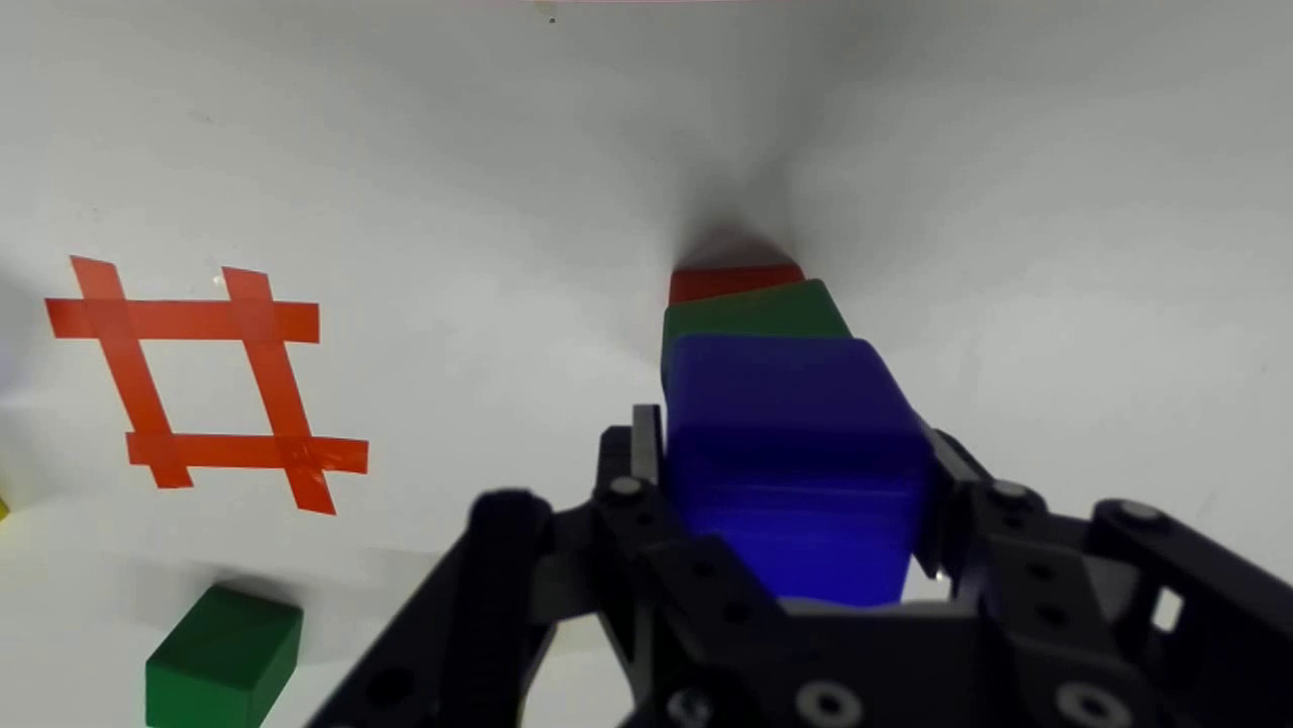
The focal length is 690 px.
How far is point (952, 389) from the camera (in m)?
0.29
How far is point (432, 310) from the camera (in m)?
0.28
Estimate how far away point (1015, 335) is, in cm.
27.4
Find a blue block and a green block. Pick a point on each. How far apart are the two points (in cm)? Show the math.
Blue block: at (796, 446), depth ≈ 13.6 cm
Green block: at (222, 663), depth ≈ 33.1 cm
Offset in the image plane ≈ 26.3 cm
Depth offset = 33.1 - 13.6 = 19.5 cm
Total distance = √(offset in the image plane² + depth offset²) = √(26.3² + 19.5²) = 32.7 cm
